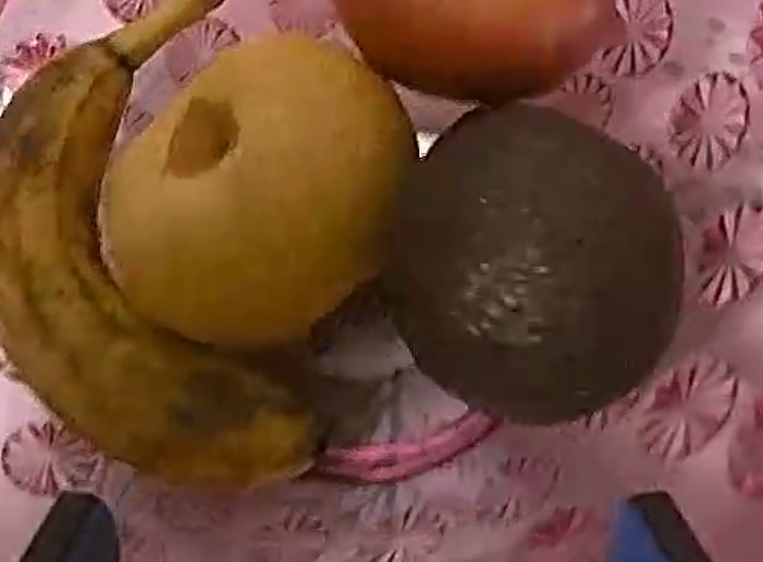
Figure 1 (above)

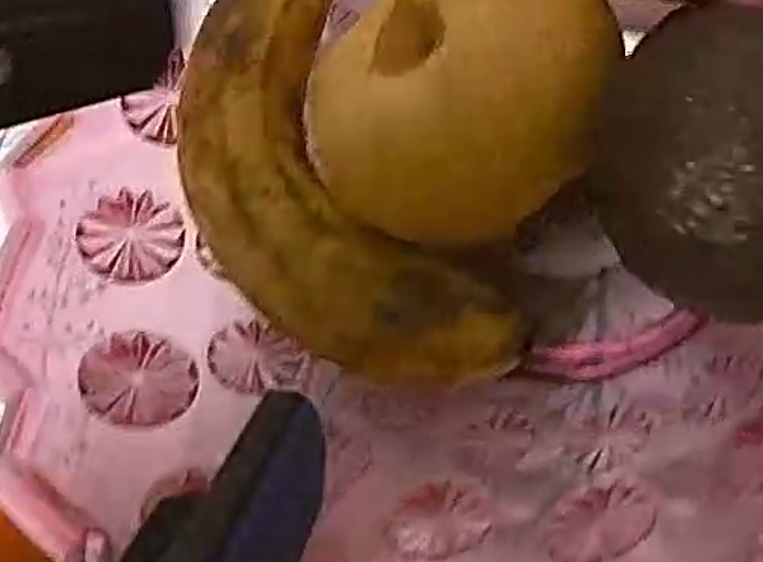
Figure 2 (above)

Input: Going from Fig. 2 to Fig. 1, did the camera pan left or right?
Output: right
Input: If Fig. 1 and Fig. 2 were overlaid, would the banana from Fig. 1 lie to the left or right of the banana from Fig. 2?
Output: left
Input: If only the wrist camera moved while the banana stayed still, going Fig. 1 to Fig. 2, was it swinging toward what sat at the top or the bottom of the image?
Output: the bottom
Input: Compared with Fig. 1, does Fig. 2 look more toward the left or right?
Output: left
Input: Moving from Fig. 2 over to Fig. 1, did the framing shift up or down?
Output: up
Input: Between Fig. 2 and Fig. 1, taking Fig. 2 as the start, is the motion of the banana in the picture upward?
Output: no
